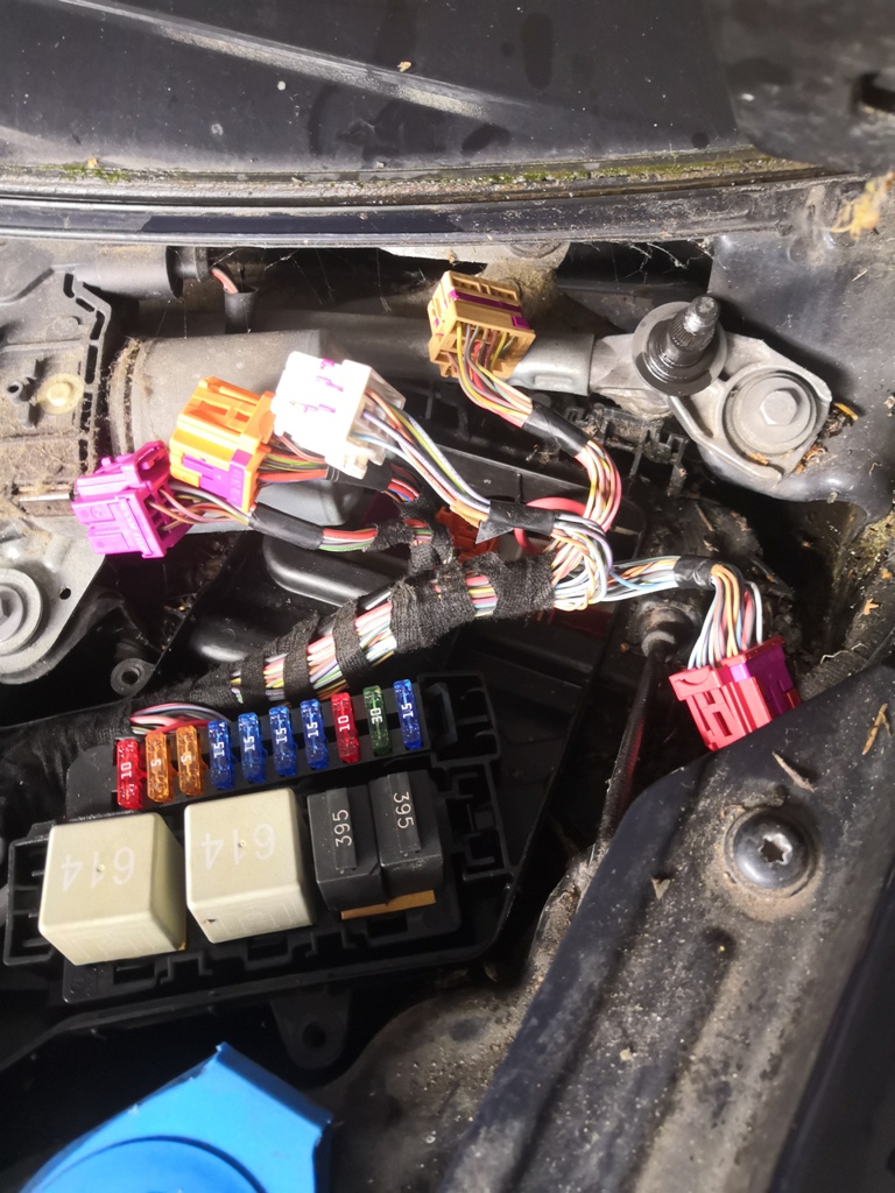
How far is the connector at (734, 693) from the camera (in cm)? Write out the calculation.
Opposite edges: (677, 698), (784, 652)
Physical span ≈ 3.4 cm
Span in the image = √((784 − 677)² + (698 − 652)²) = 116 px
Focal length ≈ 930 px
Depth = focal length × physical span / span in the image = 930 × 3.4 / 116 = 27.3 cm
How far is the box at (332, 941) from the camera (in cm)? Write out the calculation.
Opposite edges: (9, 910), (499, 804)
Physical span ≈ 14.0 cm
Span in the image = √((499 − 9)² + (910 − 804)²) = 501 px
Depth = focal length × physical span / span in the image = 930 × 14.0 / 501 = 26.0 cm
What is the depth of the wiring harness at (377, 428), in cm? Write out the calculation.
Opposite edges: (85, 477), (799, 704)
Physical span ≈ 21.7 cm
Span in the image = √((799 − 85)² + (704 − 477)²) = 749 px
Depth = focal length × physical span / span in the image = 930 × 21.7 / 749 = 26.9 cm
